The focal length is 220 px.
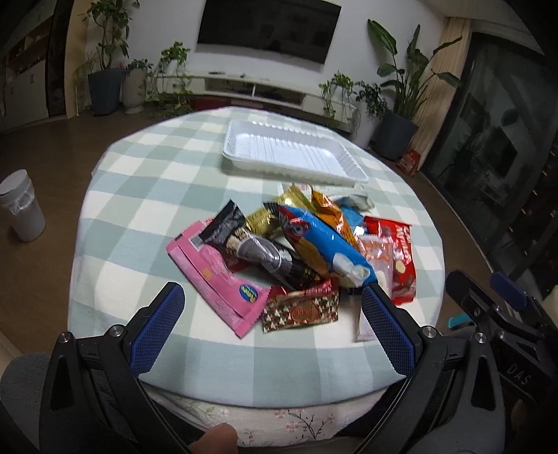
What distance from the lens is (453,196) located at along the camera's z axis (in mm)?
1944

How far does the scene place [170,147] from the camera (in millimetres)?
375

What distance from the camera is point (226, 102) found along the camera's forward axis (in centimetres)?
192.8

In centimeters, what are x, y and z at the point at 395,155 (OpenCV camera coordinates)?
(142.6, -78.3, 211.9)

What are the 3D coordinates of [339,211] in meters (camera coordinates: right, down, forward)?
(0.078, -0.015, 0.244)

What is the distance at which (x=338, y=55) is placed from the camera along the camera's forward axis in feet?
5.613

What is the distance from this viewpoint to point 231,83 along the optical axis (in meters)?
1.857

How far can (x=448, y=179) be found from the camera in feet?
6.734

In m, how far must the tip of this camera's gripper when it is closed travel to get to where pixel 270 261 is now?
0.069

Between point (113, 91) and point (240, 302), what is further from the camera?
point (113, 91)

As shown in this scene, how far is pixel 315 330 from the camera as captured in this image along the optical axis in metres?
0.185

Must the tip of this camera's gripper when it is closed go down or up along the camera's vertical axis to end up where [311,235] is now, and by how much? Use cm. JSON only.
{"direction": "up", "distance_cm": 2.4}

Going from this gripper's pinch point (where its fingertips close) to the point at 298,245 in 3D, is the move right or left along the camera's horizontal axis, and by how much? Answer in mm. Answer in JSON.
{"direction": "right", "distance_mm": 25}

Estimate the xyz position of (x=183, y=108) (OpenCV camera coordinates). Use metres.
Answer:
(-0.864, -1.117, 1.759)

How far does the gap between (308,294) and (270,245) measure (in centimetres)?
6.1

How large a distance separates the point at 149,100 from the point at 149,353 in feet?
8.057

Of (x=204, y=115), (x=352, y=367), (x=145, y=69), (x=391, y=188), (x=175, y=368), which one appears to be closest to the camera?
(x=175, y=368)

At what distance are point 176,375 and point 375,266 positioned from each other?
0.214 m

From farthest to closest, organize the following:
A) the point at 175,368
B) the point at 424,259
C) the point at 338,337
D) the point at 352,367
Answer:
the point at 424,259
the point at 338,337
the point at 352,367
the point at 175,368

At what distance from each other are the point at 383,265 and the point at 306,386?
0.470 feet

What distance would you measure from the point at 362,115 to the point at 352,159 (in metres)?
1.952

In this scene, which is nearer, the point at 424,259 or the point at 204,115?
the point at 424,259

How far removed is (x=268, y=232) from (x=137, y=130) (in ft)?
6.186

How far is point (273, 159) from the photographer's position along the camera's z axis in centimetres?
41.5

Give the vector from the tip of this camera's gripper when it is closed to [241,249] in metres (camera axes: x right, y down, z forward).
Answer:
(-0.029, -0.010, 0.071)

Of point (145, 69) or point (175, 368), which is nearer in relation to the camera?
point (175, 368)

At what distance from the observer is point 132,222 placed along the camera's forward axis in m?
0.231
